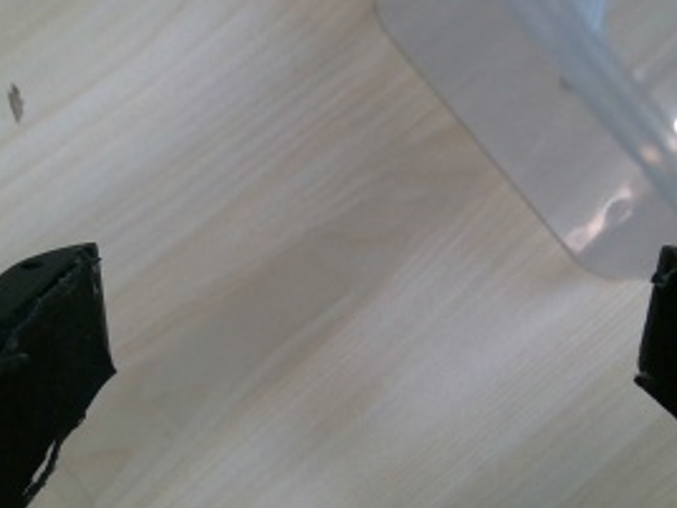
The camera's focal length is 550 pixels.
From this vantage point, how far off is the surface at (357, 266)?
That's 23.0 centimetres.
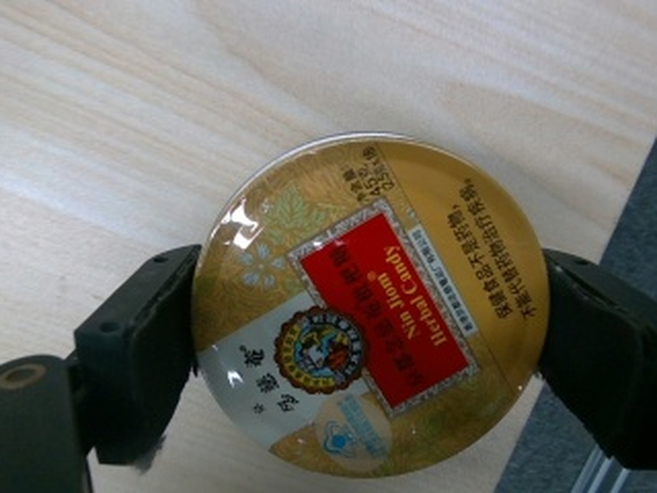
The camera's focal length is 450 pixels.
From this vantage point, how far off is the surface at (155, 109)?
That's 11.2 centimetres.
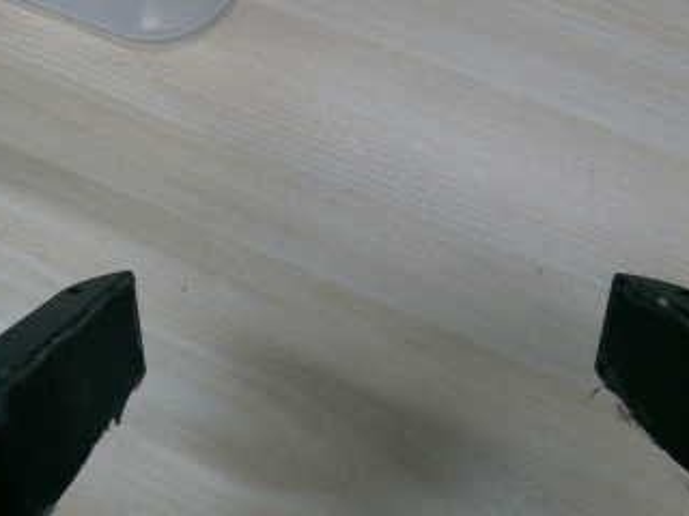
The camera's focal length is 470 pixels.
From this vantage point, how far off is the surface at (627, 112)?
That's 15.4 centimetres.
